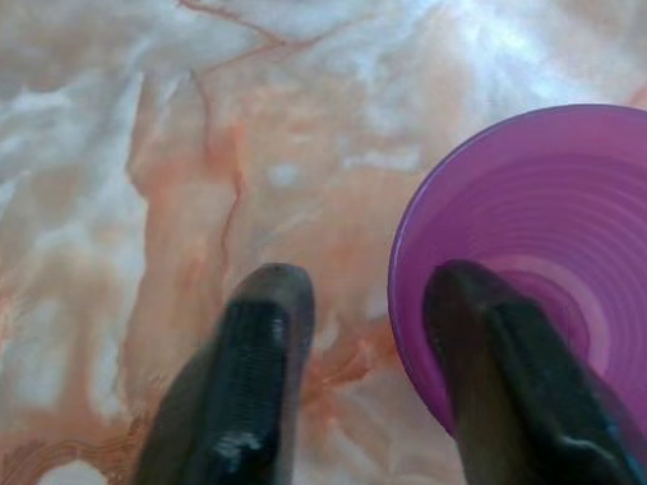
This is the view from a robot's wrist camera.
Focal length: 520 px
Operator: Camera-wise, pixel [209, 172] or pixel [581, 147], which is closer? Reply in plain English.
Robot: The closer one is pixel [581, 147].
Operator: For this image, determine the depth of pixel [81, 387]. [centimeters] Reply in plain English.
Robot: I'd say 19.1 centimeters.
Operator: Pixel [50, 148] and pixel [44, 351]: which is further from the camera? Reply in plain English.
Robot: Pixel [50, 148] is the farther one.
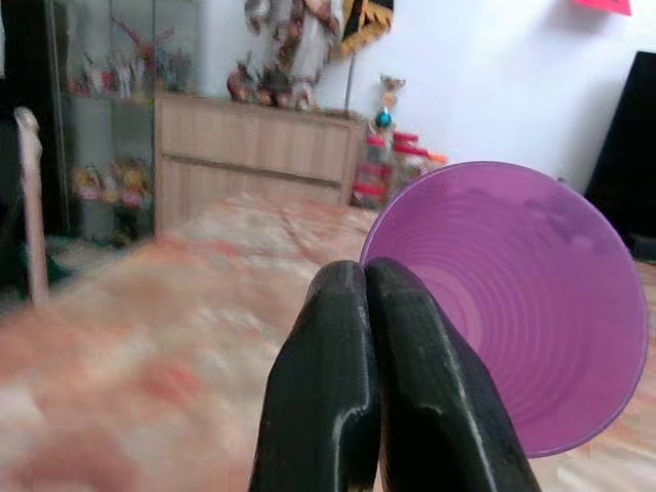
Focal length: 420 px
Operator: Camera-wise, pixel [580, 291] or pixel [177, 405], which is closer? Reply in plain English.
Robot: The closer one is pixel [580, 291].
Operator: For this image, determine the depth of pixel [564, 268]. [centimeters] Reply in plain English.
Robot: I'd say 13.2 centimeters.
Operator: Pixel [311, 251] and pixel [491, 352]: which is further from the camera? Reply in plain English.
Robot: Pixel [311, 251] is the farther one.
